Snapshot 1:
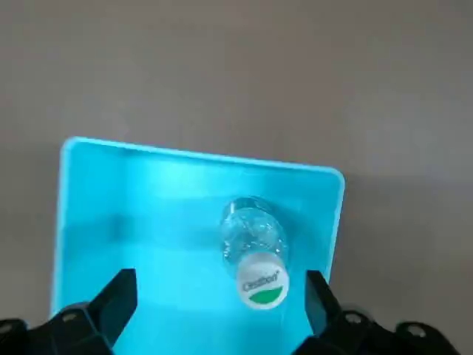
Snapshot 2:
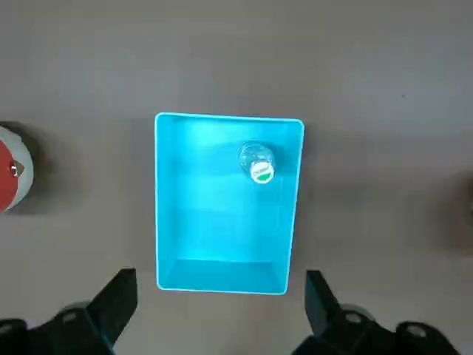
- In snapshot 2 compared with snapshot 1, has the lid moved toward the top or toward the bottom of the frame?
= toward the top
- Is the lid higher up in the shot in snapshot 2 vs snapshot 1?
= yes
